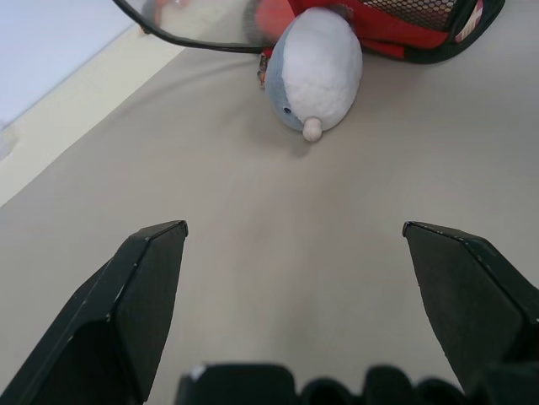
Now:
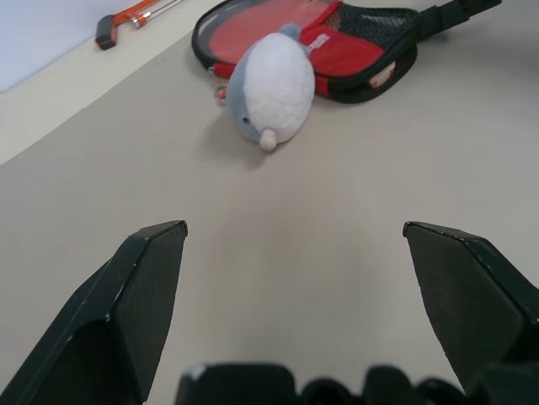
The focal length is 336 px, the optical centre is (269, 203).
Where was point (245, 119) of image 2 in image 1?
[286, 109]
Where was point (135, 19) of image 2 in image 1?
[177, 0]
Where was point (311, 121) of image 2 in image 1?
[359, 104]
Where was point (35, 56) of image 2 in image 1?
[88, 46]
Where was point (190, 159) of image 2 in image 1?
[232, 151]
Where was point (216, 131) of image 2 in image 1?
[258, 118]
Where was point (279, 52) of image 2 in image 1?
[321, 31]
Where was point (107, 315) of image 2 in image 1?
on the gripper
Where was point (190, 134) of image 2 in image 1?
[232, 123]
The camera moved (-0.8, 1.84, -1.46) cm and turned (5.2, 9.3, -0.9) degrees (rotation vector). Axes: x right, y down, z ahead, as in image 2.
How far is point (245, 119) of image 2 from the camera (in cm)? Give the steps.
Same point in image 1: (286, 109)
Lens distortion: small
Corrected for the turn = (286, 109) rotated by (-5.2, -9.3, 0.9) degrees = (233, 141)
Disparity in y = 141 - 119 = 22 px
Pixels from centre = 141 - 203 = -62 px
Depth = (focal length · move down - pixels from centre · move ahead) / disparity = (336 · 1.84 - (-62) · (-1.46)) / 22 = (618.24 - 90.52) / 22 = 527.72 / 22 = 24.0 cm
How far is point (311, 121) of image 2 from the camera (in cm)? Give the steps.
Same point in image 1: (359, 104)
Lens distortion: small
Corrected for the turn = (359, 104) rotated by (-5.2, -9.3, 0.9) degrees = (302, 140)
Disparity in y = 140 - 121 = 19 px
Pixels from centre = 140 - 203 = -63 px
Depth = (focal length · move down - pixels from centre · move ahead) / disparity = (336 · 1.84 - (-63) · (-1.46)) / 19 = (618.24 - 91.98) / 19 = 526.26 / 19 = 27.7 cm
